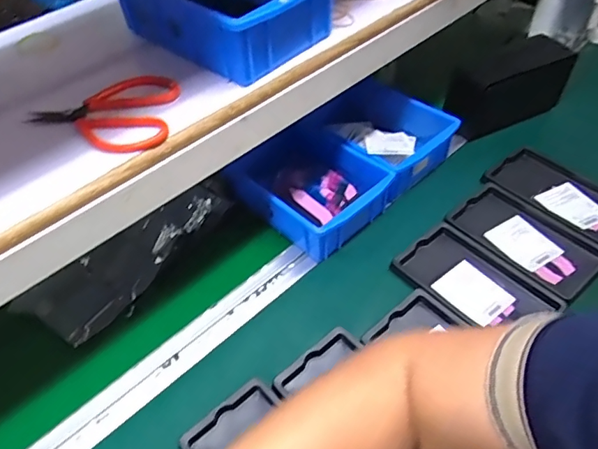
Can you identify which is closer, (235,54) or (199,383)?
(235,54)

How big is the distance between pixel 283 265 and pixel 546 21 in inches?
27.73

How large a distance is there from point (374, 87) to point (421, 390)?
0.472 meters

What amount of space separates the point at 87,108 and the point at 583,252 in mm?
537

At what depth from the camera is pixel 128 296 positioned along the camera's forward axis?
1.832 feet

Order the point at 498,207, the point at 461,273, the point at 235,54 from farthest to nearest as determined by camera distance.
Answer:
1. the point at 498,207
2. the point at 461,273
3. the point at 235,54

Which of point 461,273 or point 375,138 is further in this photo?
point 375,138

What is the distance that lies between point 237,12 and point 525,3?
58.8 cm

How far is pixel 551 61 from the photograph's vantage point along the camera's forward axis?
2.215 ft

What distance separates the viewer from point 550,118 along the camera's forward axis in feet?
2.574

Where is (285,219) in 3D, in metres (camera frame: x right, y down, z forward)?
(-0.016, -0.006, 0.590)

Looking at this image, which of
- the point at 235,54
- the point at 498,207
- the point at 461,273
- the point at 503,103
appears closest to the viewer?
the point at 235,54

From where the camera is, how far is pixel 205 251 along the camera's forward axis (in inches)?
24.18

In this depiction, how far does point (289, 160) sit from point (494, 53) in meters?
0.353

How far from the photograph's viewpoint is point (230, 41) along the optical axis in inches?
16.17

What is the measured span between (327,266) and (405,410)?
0.267 meters

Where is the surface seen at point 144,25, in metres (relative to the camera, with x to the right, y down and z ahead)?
(-0.153, -0.196, 0.491)

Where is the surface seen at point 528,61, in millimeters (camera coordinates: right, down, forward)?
(309, -221, 691)

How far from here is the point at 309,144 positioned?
2.171 feet

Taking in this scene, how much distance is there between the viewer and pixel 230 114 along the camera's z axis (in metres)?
0.429

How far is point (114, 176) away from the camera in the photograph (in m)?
0.376

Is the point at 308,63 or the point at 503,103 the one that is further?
the point at 503,103

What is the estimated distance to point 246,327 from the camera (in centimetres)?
55.5
